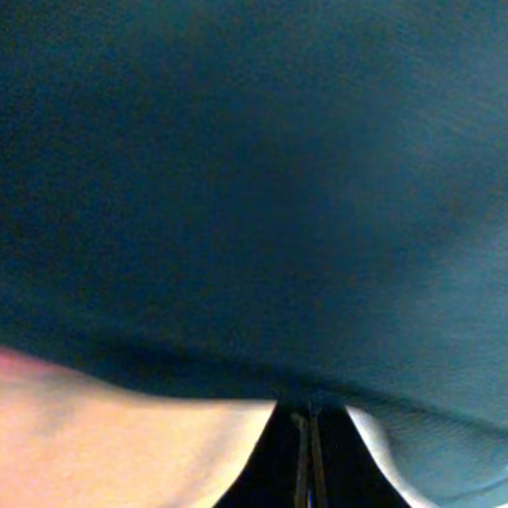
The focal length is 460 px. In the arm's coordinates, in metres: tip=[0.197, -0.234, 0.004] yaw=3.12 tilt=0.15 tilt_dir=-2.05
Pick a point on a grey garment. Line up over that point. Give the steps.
Grey garment: at (329, 153)
Where the gripper would land: (300, 379)
Error right in the picture ~ 0.005 m
Error up in the picture ~ 0.055 m
Picture right, in the arm's axes = (cos(yaw), sin(yaw)) = (cos(3.12), sin(3.12)) = (-1.000, 0.022)
Picture up, in the arm's axes = (-sin(yaw), cos(yaw)) = (-0.022, -1.000)
Move = error right * picture right + error up * picture up = 0.005 * (-1.000, 0.022) + 0.055 * (-0.022, -1.000) = (-0.006, -0.055) m
Target = tip + move = (0.197, -0.234) + (-0.006, -0.055) = (0.191, -0.289) m
Length of the move = sqrt((-0.006)**2 + (-0.055)**2) = 0.055 m
Already lined up (within 0.02 m)? 0.055 >= 0.02, so no
